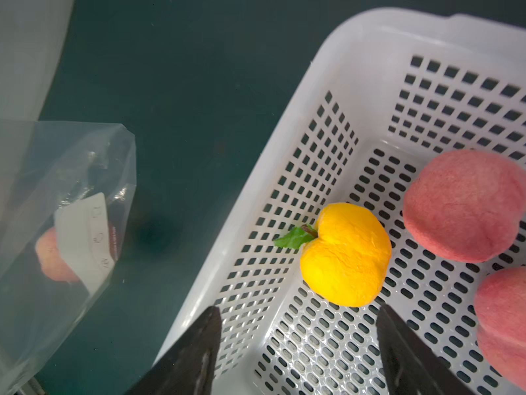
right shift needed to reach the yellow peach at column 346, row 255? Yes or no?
yes

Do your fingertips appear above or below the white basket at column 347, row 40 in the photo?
The fingertips appear below the white basket at column 347, row 40 in the photo.

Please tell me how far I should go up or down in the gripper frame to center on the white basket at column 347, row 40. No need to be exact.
It's 4 in up.

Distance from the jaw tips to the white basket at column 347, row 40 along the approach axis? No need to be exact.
Around 4 in to go.

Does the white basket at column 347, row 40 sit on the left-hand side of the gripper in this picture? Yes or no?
no

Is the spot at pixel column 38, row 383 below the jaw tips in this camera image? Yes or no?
Yes.

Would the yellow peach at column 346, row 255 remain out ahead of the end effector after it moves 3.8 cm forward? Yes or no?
yes

